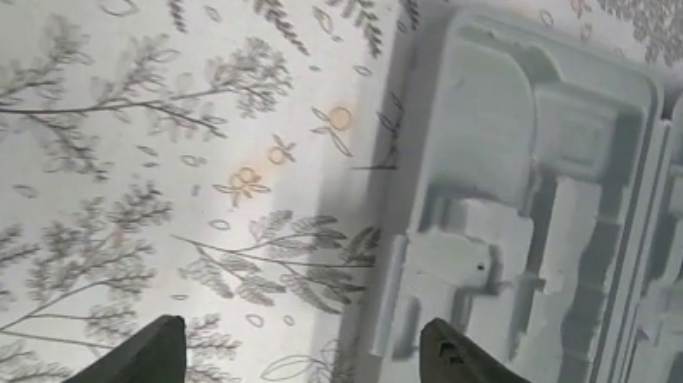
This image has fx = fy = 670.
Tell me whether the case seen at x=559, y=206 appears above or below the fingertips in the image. above
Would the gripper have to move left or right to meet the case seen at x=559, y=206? right
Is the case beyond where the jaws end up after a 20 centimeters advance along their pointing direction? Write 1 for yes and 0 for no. 0
